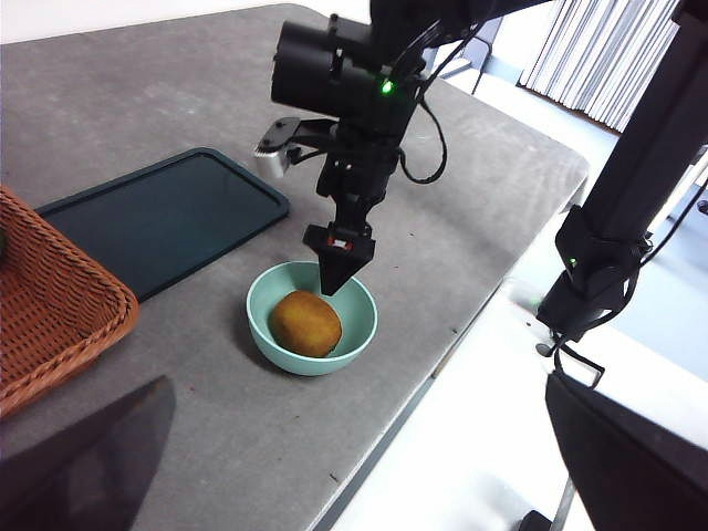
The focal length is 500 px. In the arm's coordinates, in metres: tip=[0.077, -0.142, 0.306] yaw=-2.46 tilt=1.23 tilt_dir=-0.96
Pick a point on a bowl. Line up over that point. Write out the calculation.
Bowl: at (360, 321)
Spot straight below the gripper: below the picture
Error right in the picture ≈ 0.051 m
Error up in the picture ≈ 0.260 m
Picture right, in the arm's axes = (cos(yaw), sin(yaw)) = (cos(-2.46), sin(-2.46)) = (-0.777, -0.630)
Picture up, in the arm's axes = (-sin(yaw), cos(yaw)) = (0.630, -0.777)
Move = error right · picture right + error up · picture up = 0.051 · (-0.777, -0.630) + 0.260 · (0.630, -0.777) = (0.124, -0.234) m
New position = tip + move = (0.077, -0.142) + (0.124, -0.234) = (0.201, -0.376) m
Distance to move = √(0.124² + (-0.234)²) = 0.265 m
Lined up before the move (within 0.02 m)? 0.265 ≥ 0.02, so no
